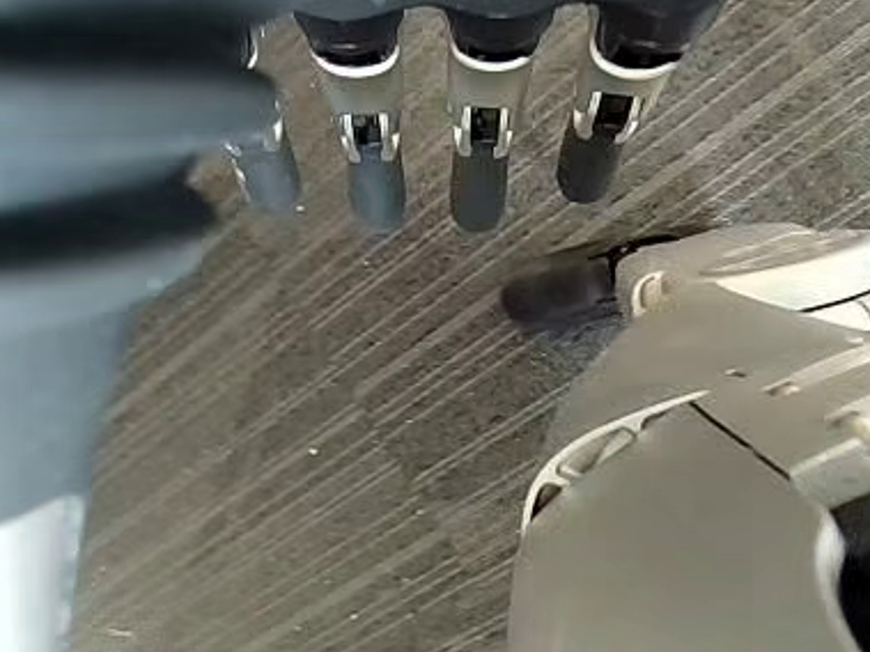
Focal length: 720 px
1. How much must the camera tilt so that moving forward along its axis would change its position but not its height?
73 degrees.
